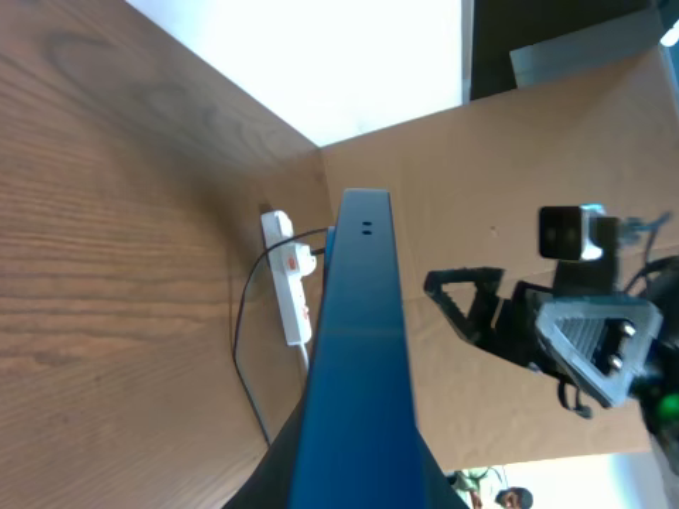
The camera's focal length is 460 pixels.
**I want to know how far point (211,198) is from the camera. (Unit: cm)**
I'd estimate 57.8 cm.

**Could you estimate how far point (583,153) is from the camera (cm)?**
I'd say 94.6 cm.

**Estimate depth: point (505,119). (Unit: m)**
0.993 m from the camera.

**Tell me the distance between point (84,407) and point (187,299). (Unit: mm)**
Approximately 167 mm.

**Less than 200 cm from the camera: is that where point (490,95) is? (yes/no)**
yes

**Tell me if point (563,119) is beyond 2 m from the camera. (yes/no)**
no

